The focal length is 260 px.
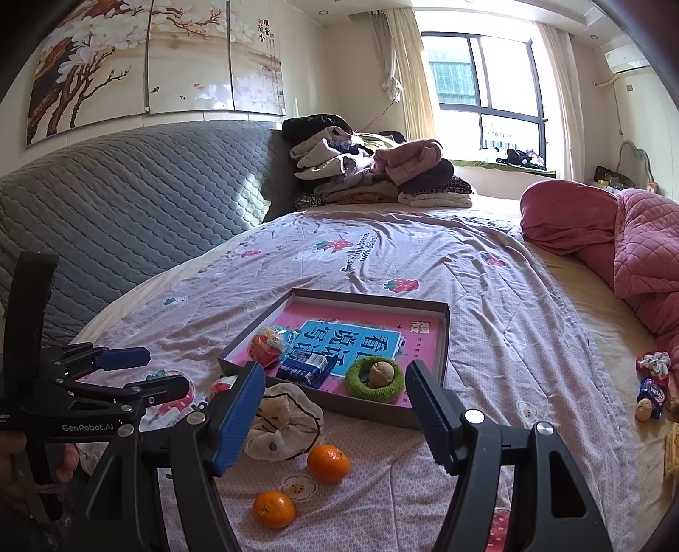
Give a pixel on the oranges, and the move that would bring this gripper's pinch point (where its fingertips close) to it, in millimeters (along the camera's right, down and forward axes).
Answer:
(273,508), offset (-56, 148, 38)

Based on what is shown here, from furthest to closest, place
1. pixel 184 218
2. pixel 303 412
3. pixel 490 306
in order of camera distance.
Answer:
pixel 184 218
pixel 490 306
pixel 303 412

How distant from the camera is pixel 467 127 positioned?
2.500 m

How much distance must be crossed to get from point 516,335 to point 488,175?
2.676 meters

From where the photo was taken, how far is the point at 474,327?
390 millimetres

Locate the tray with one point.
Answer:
(445, 335)

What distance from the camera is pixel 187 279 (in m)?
0.669

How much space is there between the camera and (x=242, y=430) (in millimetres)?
85

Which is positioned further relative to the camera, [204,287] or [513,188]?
[513,188]

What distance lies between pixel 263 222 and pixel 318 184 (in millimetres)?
418

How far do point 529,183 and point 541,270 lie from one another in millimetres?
2504

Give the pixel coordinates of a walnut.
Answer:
[643,409]

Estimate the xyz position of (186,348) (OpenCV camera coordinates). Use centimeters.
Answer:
(-27.7, 9.4, 41.6)

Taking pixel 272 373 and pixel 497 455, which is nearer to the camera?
pixel 497 455

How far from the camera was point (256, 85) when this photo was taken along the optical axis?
50.85 inches

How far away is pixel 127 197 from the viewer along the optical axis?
2.021 ft

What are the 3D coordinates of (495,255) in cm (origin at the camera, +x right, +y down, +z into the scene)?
(42.1, -11.2, 59.6)

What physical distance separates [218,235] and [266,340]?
2.752ft

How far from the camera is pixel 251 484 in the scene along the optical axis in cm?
20.6

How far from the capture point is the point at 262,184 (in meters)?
1.233
